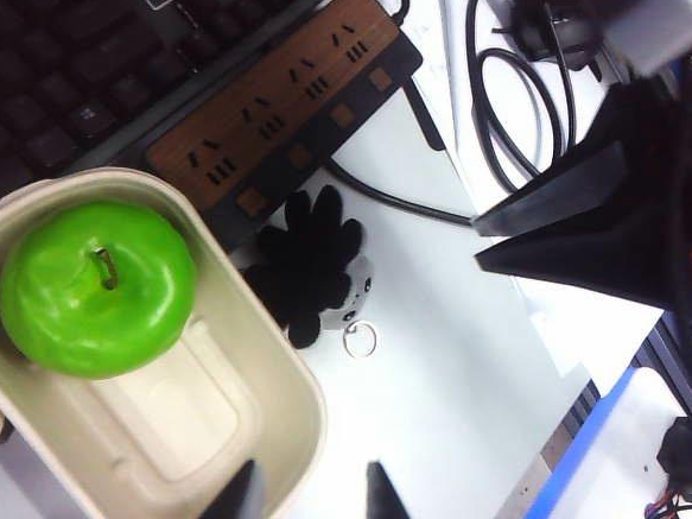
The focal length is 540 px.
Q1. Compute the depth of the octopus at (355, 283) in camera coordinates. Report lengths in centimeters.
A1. ~30.1 centimeters

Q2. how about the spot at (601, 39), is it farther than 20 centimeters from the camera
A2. yes

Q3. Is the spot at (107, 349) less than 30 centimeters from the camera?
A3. yes

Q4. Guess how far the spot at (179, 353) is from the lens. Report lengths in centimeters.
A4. ~30.2 centimeters

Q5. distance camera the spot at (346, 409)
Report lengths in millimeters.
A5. ~345 millimeters

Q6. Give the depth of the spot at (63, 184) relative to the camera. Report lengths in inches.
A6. ~9.7 inches

